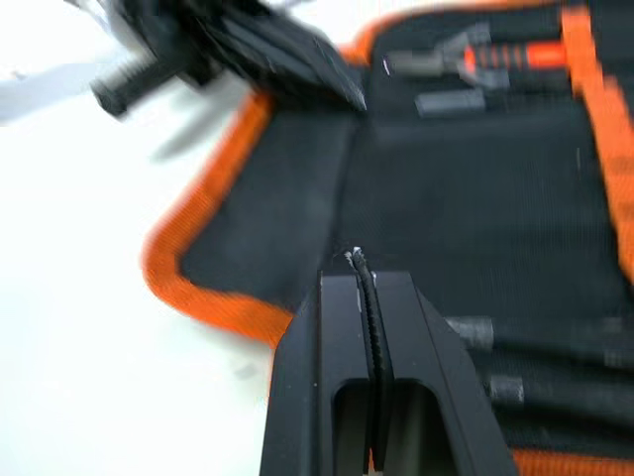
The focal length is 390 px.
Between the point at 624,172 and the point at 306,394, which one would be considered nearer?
the point at 306,394

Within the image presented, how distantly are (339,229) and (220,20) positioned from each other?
4.01 inches

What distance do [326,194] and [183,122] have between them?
105 mm

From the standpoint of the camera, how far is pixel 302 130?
0.552 feet

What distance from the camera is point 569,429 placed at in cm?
8.8

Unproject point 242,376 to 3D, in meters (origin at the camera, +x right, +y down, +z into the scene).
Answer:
(-0.022, 0.042, 0.116)

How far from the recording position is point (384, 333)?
65mm

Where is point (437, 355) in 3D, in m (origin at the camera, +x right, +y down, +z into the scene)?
(0.019, 0.019, 0.062)

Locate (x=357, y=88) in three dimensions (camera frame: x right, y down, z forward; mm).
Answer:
(18, -63, 166)

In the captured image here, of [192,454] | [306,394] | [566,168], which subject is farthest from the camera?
[566,168]

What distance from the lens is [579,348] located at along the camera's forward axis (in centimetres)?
9.6

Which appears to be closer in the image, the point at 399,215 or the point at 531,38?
the point at 399,215

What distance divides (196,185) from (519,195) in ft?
0.384

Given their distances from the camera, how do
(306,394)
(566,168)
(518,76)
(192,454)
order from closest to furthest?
1. (306,394)
2. (192,454)
3. (566,168)
4. (518,76)

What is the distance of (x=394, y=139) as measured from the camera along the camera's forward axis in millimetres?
155

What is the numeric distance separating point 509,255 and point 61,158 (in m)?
0.220

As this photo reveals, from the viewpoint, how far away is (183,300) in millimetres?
123

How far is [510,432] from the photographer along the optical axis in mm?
90

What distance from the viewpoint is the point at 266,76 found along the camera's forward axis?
6.54 inches

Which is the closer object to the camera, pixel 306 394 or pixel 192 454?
pixel 306 394

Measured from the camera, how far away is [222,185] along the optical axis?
0.156m

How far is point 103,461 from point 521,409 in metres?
0.113

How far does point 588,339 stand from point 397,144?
0.092 m
